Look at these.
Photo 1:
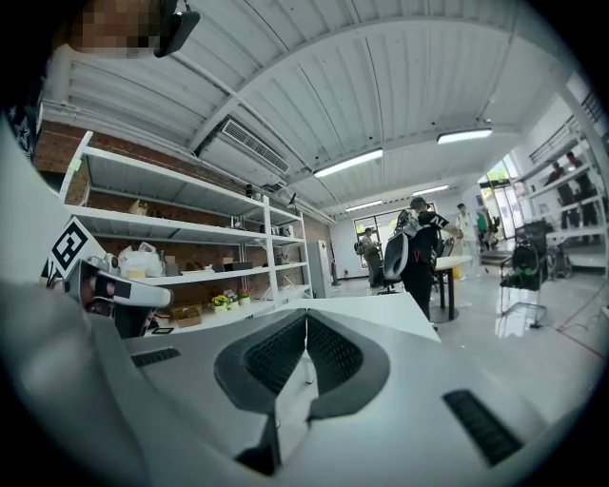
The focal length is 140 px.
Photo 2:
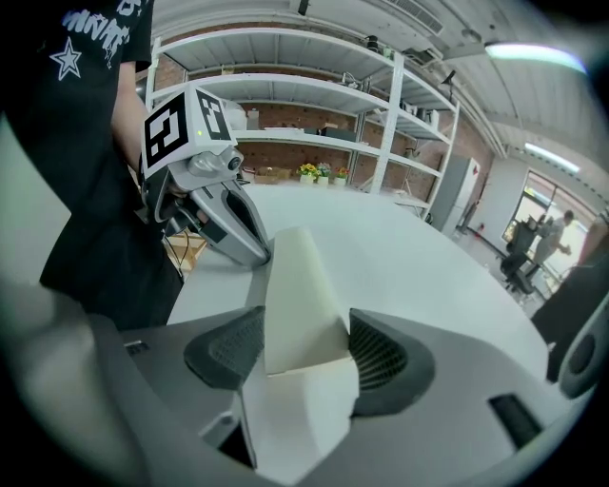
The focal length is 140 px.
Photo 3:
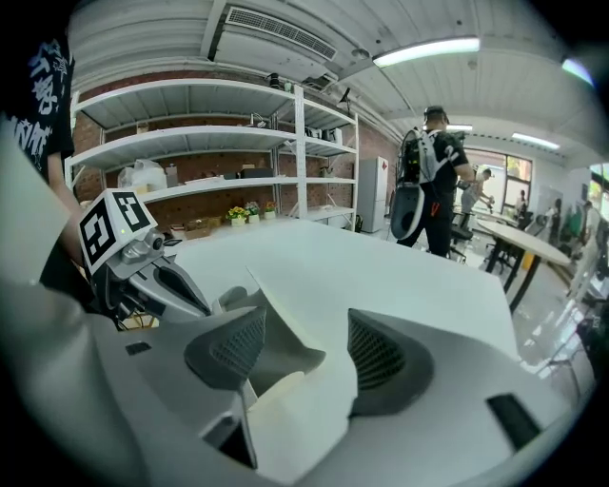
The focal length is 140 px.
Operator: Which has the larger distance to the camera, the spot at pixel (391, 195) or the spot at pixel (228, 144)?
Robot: The spot at pixel (391, 195)
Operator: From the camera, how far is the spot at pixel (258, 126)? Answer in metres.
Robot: 1.17 metres
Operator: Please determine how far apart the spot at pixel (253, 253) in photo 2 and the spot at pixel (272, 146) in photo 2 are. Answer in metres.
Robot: 1.73 metres
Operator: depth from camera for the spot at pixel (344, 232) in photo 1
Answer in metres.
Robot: 5.88 metres
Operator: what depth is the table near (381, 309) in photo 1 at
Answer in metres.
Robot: 0.61 metres
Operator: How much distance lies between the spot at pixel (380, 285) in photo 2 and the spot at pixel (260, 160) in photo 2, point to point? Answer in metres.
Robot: 1.79 metres
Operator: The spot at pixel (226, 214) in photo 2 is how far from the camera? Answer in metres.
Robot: 0.13 metres
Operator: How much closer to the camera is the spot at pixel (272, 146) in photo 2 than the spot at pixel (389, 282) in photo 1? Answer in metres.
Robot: 1.11 metres
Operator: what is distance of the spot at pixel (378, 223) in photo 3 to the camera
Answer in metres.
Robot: 2.87 metres
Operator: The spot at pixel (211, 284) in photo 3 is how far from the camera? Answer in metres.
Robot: 0.27 metres
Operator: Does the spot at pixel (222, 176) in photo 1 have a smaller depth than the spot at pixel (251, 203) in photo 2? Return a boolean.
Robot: False
